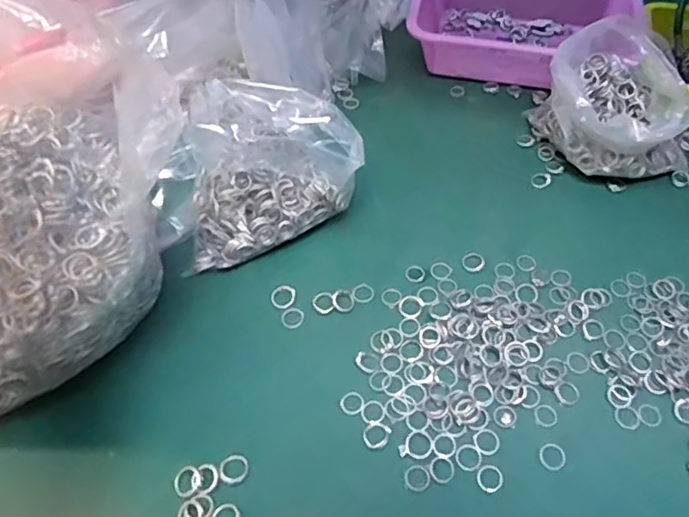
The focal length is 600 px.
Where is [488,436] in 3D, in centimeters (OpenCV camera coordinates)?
(11.9, 14.3, 50.0)

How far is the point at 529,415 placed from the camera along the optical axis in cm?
50.8

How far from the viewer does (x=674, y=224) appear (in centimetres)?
62.5

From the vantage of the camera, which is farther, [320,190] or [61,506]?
[320,190]

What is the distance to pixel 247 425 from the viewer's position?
1.700 ft

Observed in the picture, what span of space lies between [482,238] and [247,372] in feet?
0.882

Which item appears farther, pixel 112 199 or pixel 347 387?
pixel 347 387

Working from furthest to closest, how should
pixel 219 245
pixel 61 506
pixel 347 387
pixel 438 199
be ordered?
pixel 438 199, pixel 219 245, pixel 347 387, pixel 61 506

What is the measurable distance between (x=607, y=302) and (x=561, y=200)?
0.139 metres

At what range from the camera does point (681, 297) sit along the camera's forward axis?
56.9 centimetres

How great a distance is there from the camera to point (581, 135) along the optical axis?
2.086 ft

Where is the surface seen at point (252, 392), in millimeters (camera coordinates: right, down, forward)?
(-76, 111, 536)

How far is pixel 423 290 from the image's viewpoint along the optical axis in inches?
23.13

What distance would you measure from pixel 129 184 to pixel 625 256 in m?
0.479

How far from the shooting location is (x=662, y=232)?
620mm

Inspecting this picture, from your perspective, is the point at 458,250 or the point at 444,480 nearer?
the point at 444,480

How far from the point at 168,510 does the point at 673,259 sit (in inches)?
20.23

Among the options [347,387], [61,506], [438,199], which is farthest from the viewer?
[438,199]

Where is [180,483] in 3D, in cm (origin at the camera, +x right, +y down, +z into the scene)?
(-12.0, 16.6, 49.0)

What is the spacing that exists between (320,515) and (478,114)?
1.645ft

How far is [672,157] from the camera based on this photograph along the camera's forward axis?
0.657 metres

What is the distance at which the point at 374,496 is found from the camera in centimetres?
48.2

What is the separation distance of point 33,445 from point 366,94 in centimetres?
51.8
